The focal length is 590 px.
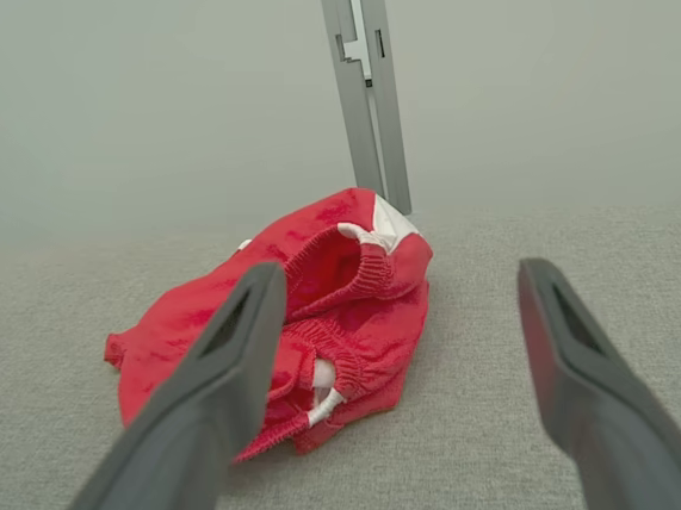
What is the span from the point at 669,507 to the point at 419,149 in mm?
778

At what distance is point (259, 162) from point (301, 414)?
0.651 metres

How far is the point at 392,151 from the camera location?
0.827m

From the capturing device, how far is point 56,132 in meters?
0.939

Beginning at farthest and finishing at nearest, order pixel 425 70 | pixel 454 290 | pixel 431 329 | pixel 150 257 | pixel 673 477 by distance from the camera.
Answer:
pixel 425 70
pixel 150 257
pixel 454 290
pixel 431 329
pixel 673 477

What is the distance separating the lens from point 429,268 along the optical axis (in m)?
0.424

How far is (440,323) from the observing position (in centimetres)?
35.8

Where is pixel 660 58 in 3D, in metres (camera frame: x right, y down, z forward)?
(0.392, -0.241, 0.688)

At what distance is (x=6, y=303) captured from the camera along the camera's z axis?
1.679 ft

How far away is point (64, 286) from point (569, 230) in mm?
418

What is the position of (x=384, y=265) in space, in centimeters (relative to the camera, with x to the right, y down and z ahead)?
(2.3, 0.5, 29.9)

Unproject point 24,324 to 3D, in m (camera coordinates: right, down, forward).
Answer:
(-0.240, 0.053, 0.465)

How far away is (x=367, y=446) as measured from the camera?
0.287 meters

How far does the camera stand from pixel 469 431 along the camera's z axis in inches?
11.11

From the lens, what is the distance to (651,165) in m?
0.752

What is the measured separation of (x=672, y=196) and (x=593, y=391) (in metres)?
0.801

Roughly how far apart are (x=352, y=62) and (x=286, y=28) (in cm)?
9.8

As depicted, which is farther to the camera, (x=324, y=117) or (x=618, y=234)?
(x=324, y=117)

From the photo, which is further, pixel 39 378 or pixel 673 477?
pixel 39 378

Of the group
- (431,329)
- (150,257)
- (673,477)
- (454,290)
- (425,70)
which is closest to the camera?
(673,477)

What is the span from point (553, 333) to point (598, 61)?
28.70 inches

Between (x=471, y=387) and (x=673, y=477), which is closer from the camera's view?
(x=673, y=477)

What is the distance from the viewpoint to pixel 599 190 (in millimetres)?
777
